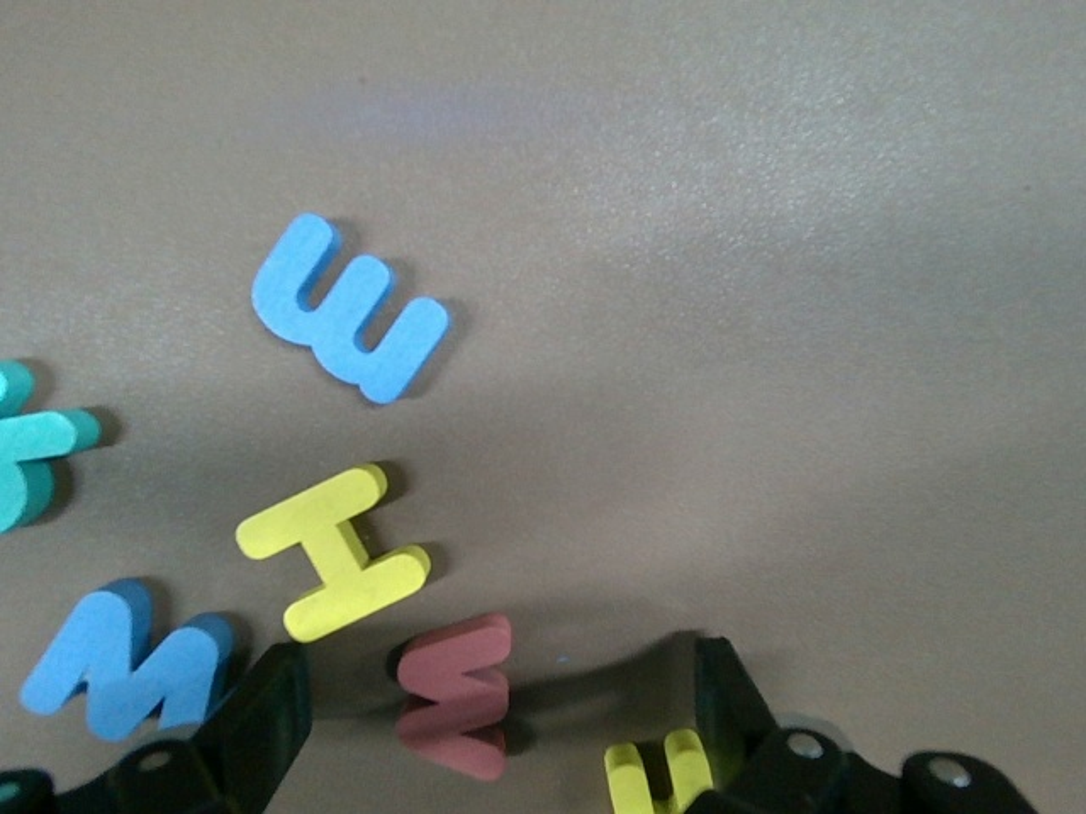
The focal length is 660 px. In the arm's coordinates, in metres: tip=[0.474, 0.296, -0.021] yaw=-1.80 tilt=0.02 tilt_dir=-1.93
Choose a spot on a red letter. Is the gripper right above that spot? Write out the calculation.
Red letter: pixel (455, 694)
Going straight down, the gripper lands at: (503, 648)
Gap right in the image ≈ -0.009 m
Gap up in the image ≈ 0.001 m
Image right, in the arm's axes = (cos(yaw), sin(yaw)) = (cos(-1.80), sin(-1.80)) = (-0.227, -0.974)
Image up, in the arm's axes = (-sin(yaw), cos(yaw)) = (0.974, -0.227)
Move = gap right · image right + gap up · image up = -0.009 · (-0.227, -0.974) + 0.001 · (0.974, -0.227) = (0.003, 0.009) m
New position = tip + move = (0.474, 0.296) + (0.003, 0.009) = (0.477, 0.305) m
Length of the move = √(0.003² + 0.009²) = 0.009 m
Lined up (within 0.02 m)? 0.009 < 0.02, so yes
